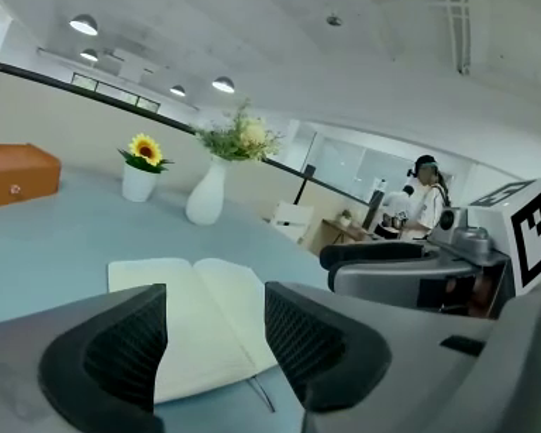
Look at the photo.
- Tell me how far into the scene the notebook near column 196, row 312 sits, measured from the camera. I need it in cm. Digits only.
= 27.4
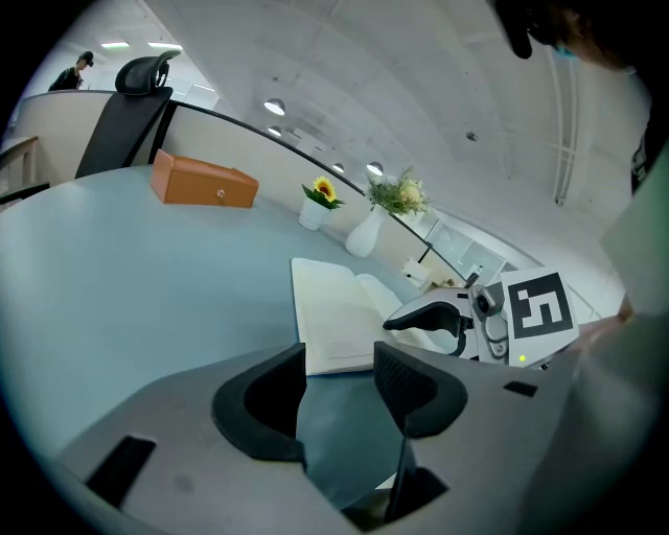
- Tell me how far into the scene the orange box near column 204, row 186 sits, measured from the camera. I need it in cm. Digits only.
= 25.0
